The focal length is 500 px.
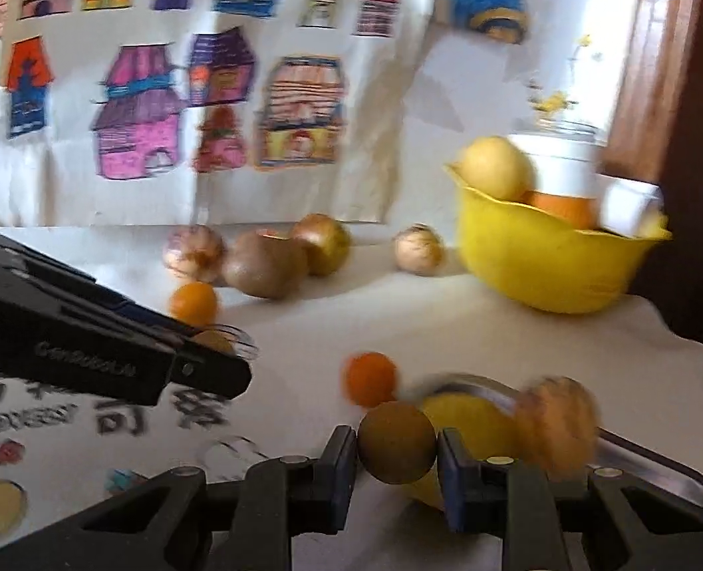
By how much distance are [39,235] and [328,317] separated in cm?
26.7

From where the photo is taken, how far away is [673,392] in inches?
12.93

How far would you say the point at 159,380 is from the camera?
14.5 centimetres

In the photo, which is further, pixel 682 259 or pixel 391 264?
pixel 682 259

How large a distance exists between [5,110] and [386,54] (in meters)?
0.34

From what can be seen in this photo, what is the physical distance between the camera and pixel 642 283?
1.712 ft

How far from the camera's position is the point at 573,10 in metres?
0.47

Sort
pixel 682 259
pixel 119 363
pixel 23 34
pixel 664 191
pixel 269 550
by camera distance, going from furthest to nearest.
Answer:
1. pixel 682 259
2. pixel 664 191
3. pixel 23 34
4. pixel 119 363
5. pixel 269 550

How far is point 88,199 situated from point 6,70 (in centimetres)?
13.6

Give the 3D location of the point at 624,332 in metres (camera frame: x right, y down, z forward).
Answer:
(0.250, 0.040, 0.407)

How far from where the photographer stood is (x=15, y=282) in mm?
126

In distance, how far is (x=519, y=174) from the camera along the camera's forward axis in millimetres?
376

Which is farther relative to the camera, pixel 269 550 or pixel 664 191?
pixel 664 191

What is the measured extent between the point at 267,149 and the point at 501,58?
10.34 inches

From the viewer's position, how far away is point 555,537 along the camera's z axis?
6.3 centimetres

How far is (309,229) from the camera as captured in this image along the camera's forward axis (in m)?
0.42

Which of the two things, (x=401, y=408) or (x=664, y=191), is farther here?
(x=664, y=191)

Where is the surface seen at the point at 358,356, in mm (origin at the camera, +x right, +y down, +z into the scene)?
(4, 42, 295)

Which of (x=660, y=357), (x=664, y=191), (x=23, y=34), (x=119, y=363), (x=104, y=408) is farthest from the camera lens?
(x=664, y=191)

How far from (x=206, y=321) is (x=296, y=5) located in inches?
10.59

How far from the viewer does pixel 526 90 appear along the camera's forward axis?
49.2cm

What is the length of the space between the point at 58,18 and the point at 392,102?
31.1 cm

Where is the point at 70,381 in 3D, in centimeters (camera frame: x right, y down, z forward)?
(-7.9, 2.5, 12.0)
